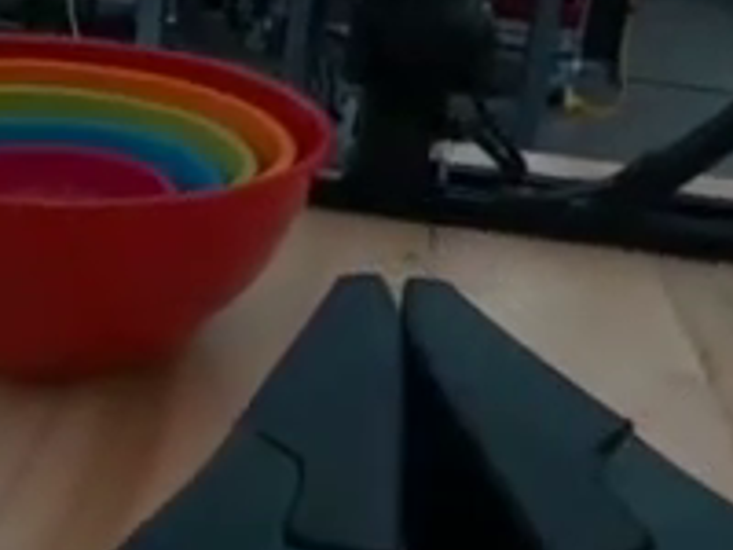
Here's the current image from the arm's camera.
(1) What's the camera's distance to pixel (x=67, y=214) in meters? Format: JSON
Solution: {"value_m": 0.437}
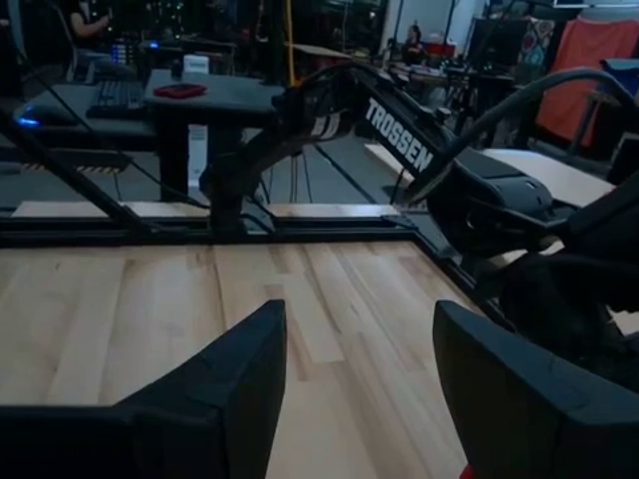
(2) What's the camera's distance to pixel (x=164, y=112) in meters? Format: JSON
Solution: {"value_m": 1.087}
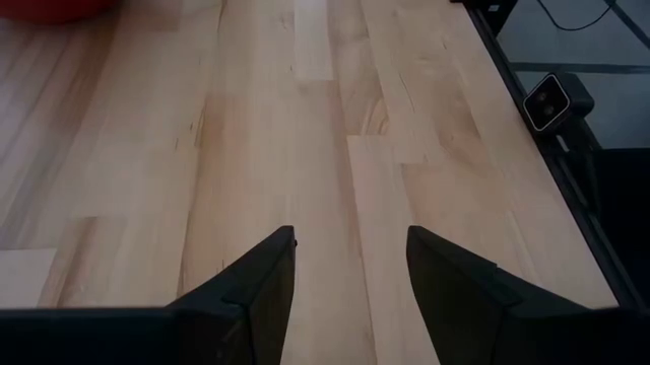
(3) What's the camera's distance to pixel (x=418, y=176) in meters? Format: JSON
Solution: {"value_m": 0.313}
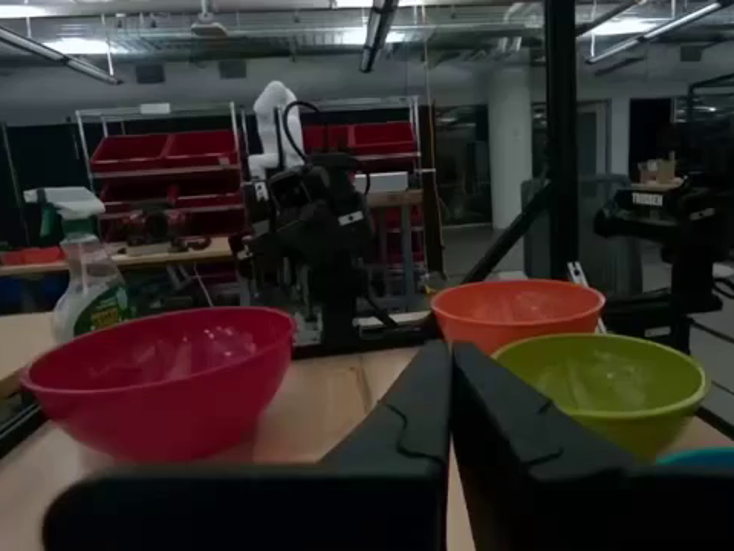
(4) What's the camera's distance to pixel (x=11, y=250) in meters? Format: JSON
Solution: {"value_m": 3.118}
